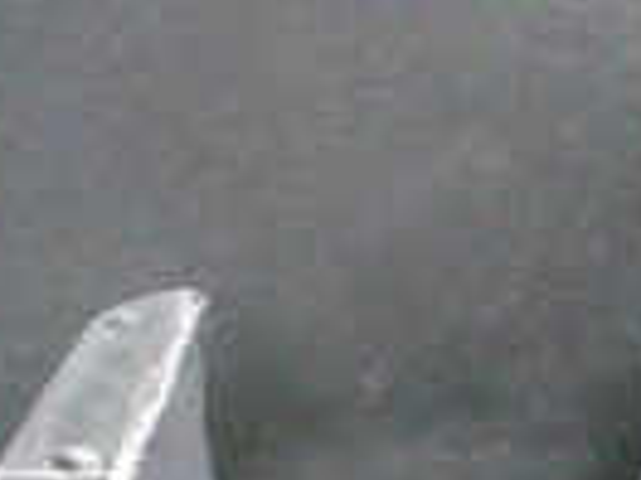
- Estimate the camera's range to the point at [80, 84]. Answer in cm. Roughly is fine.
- 17 cm
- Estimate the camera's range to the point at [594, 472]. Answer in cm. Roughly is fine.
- 12 cm
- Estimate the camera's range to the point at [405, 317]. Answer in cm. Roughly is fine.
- 14 cm
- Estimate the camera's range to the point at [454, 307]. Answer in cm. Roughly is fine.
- 14 cm
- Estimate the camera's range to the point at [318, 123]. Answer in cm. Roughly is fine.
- 16 cm
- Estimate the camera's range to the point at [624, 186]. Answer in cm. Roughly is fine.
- 16 cm
